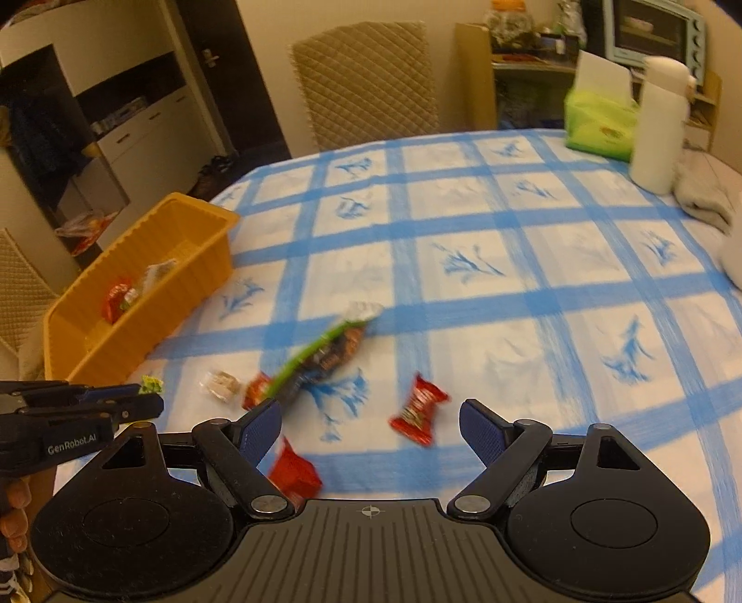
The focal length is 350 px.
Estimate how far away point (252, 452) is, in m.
0.099
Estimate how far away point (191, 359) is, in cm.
29.8
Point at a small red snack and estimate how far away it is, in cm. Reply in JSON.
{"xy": [413, 421], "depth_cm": 21.0}
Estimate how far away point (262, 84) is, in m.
2.337
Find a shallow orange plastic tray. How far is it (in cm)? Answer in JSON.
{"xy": [93, 350], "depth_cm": 24.1}
